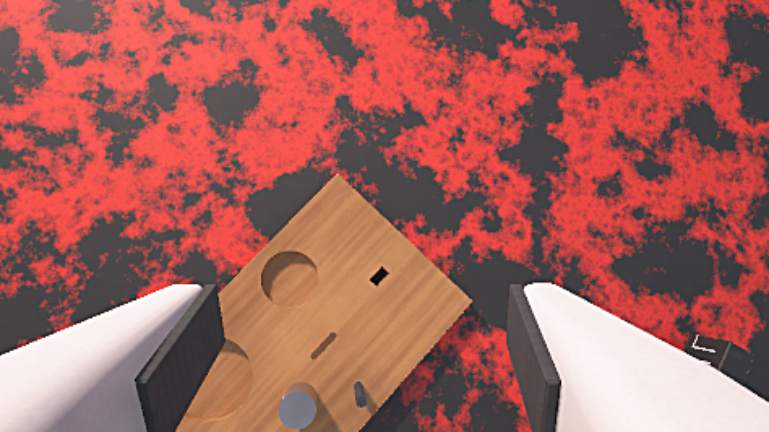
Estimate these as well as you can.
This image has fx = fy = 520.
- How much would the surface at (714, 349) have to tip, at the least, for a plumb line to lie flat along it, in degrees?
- 0°.
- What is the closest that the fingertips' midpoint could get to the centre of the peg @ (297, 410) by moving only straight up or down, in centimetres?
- 6.9 cm.
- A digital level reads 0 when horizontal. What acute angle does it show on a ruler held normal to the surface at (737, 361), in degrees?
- 90°.
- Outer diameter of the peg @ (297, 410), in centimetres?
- 1.9 cm.
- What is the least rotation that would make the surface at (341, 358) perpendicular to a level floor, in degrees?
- 90°.
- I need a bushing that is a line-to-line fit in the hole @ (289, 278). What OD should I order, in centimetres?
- 3.3 cm.
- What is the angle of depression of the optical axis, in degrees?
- 82°.
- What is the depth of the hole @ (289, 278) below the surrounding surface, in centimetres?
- 0.6 cm.
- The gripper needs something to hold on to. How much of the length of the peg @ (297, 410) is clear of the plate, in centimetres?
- 2.4 cm.
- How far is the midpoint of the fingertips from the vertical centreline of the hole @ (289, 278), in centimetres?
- 3.3 cm.
